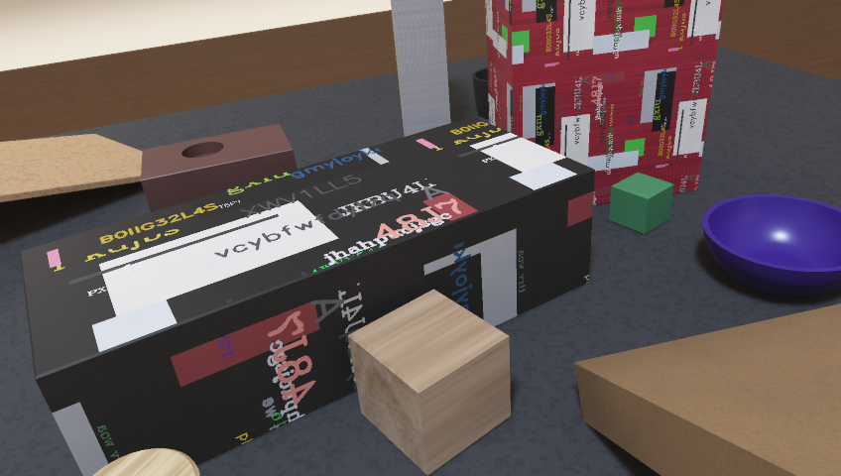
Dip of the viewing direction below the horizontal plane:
30 degrees
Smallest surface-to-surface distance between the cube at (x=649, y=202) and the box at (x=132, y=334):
5.9 cm
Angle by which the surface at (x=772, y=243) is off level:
34 degrees
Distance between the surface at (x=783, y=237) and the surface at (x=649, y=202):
7.5 cm
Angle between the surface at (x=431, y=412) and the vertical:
0 degrees
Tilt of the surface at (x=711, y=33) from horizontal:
90 degrees
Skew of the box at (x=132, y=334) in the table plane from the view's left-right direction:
31 degrees
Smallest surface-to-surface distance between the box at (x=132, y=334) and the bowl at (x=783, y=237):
5.9 cm
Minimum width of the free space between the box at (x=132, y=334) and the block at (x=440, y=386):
0.8 cm
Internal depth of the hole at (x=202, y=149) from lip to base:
0.7 cm
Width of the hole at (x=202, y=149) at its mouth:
2.5 cm
